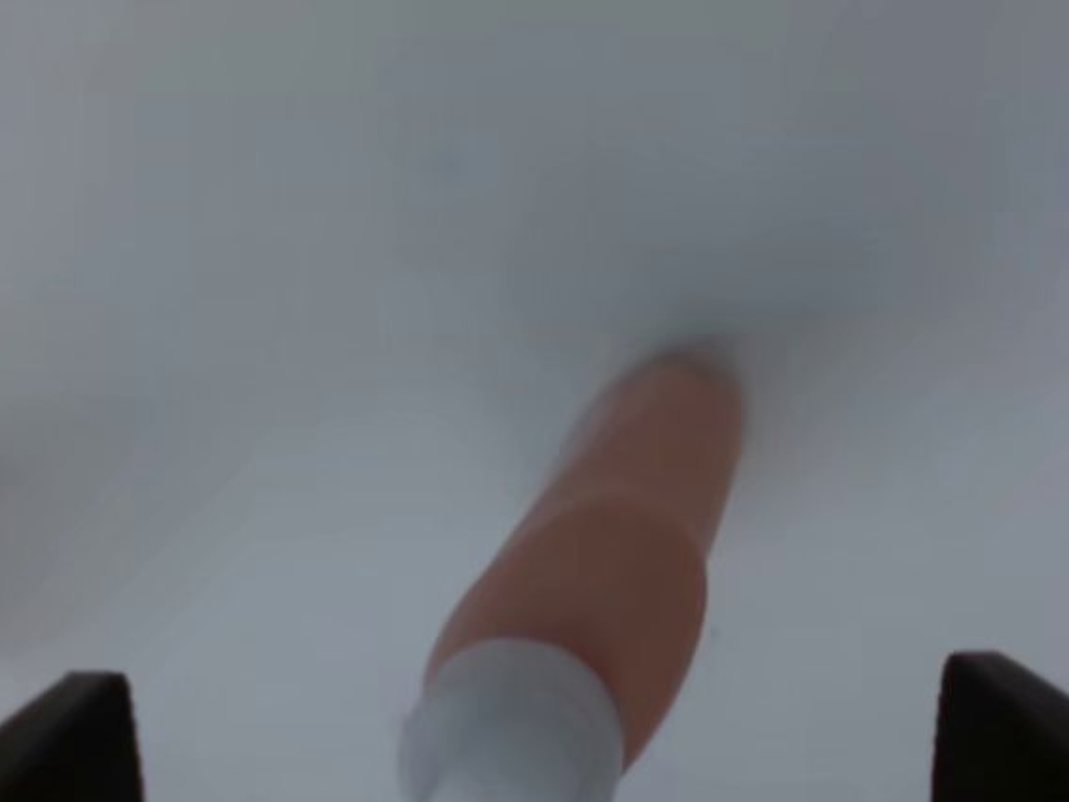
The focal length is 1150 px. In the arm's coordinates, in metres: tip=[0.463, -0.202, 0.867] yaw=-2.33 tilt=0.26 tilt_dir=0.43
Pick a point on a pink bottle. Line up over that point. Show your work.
Pink bottle: at (563, 653)
Spot straight below the gripper: (604, 497)
Gap right in the picture: about 0.000 m
Gap up in the picture: about -0.008 m
Picture right, in the arm's axes = (cos(yaw), sin(yaw)) = (cos(-2.33), sin(-2.33)) = (-0.688, -0.725)
Picture up, in the arm's axes = (-sin(yaw), cos(yaw)) = (0.725, -0.688)
Move = gap right * picture right + gap up * picture up = 0.000 * (-0.688, -0.725) + (-0.008) * (0.725, -0.688) = (-0.006, 0.006) m
Goal = tip + move = (0.463, -0.202) + (-0.006, 0.006) = (0.457, -0.196) m
Length of the move = sqrt((-0.006)^2 + 0.006^2) = 0.008 m
Lined up to begin with (within 0.02 m)? 0.008 < 0.02, so yes
